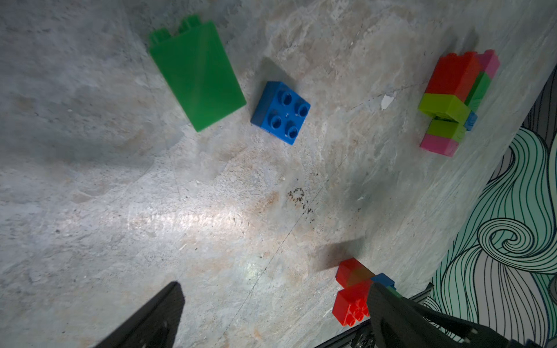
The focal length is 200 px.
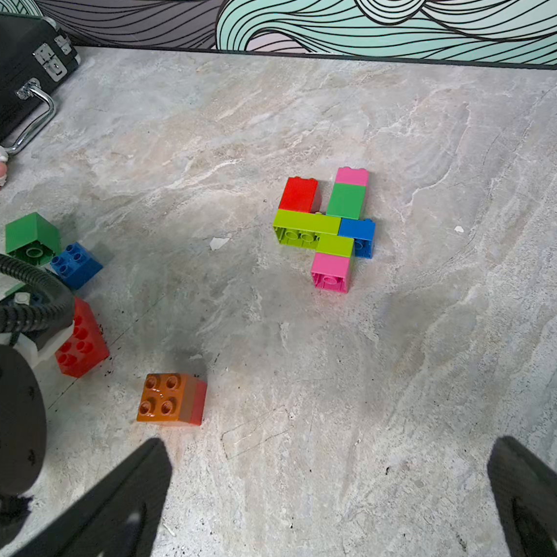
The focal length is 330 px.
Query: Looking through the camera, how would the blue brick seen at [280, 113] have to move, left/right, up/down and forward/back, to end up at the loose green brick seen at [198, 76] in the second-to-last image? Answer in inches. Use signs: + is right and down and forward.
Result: [-1.6, -0.1, -1.7]
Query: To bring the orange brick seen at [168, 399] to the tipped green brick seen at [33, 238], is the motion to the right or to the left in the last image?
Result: left
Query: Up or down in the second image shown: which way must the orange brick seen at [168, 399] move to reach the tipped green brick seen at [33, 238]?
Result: up
